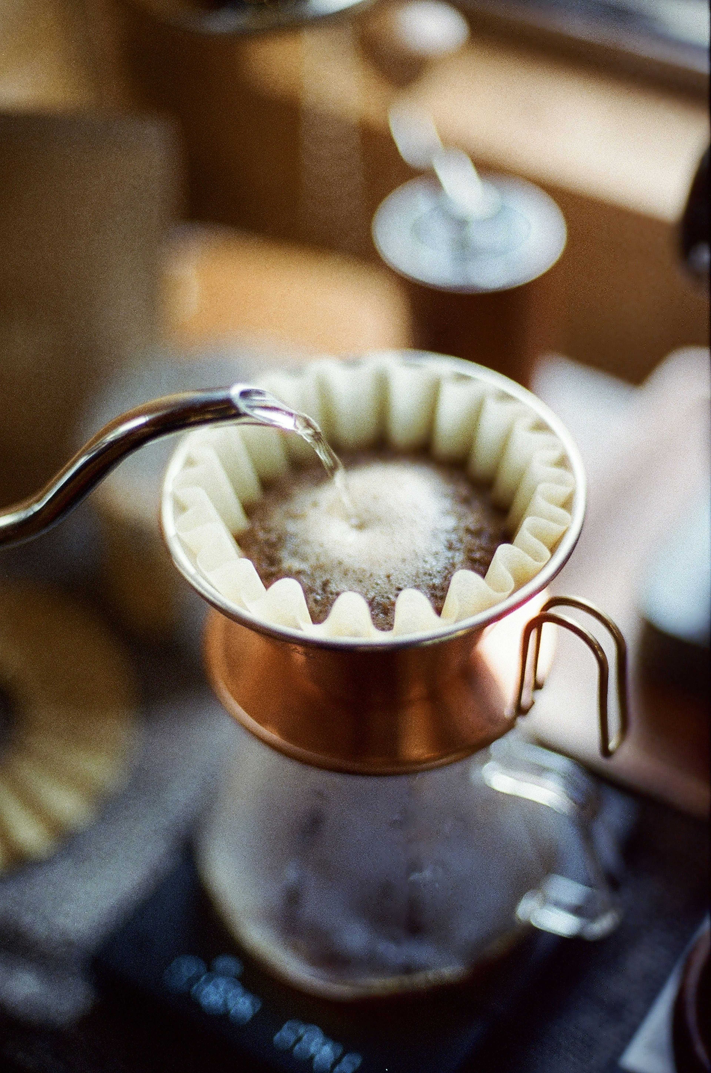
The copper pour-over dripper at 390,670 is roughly 0.11m across.
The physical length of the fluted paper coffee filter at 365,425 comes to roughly 0.12m.
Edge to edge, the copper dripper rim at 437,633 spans 0.10m.
